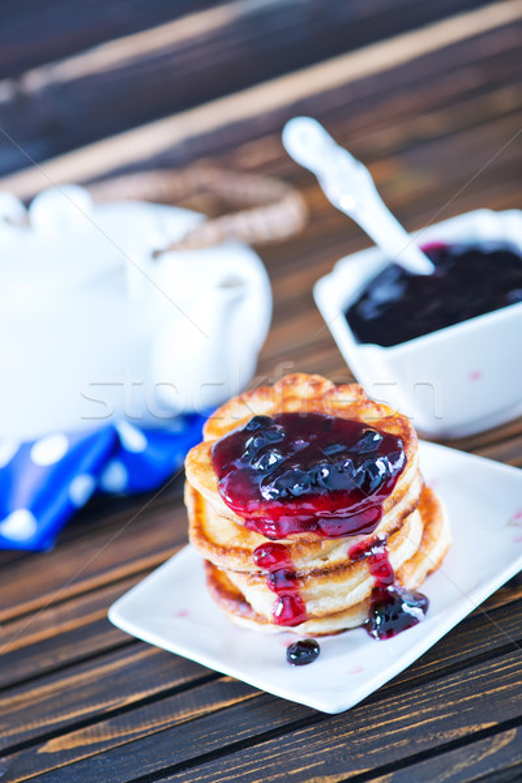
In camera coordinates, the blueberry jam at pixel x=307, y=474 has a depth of 44.7 centimetres.
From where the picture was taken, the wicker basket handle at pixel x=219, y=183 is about 83.7 centimetres away.
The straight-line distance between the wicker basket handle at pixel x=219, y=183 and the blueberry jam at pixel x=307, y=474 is 42.1 centimetres.
